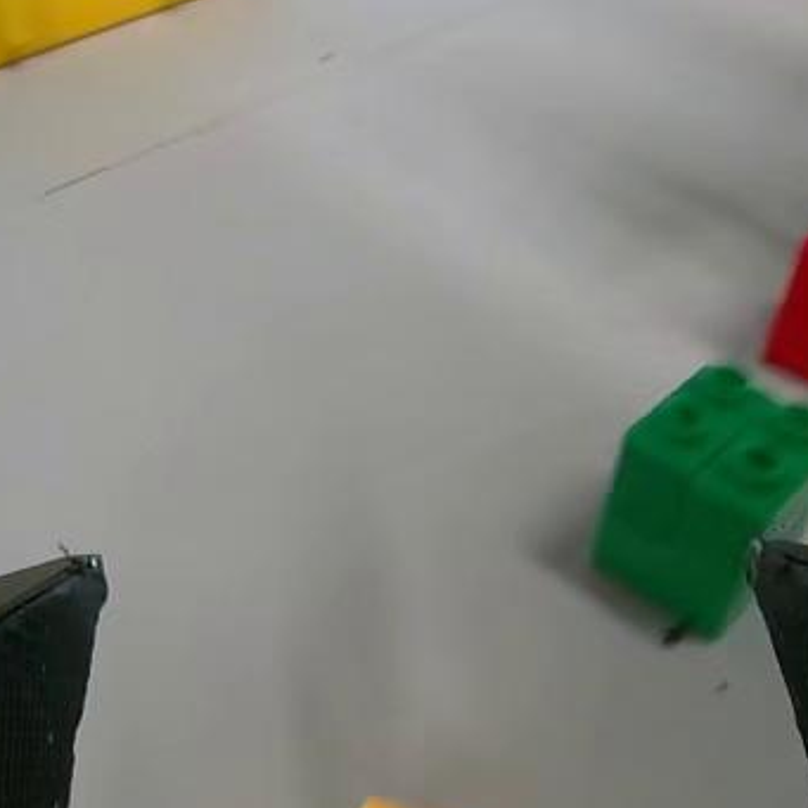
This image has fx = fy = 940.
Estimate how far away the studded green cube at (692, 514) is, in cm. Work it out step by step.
Real size: about 4.3 cm
Opposite edges: (643, 593), (768, 397)
Size in pixels = sqrt((768 - 643)^2 + (593 - 397)^2) = 232 px
Distance from the camera = focal length * real size / size in pixels = 940 * 4.3 / 232 = 17.4 cm
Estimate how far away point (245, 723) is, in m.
0.169
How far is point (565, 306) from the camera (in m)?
0.256
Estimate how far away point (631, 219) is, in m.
0.284
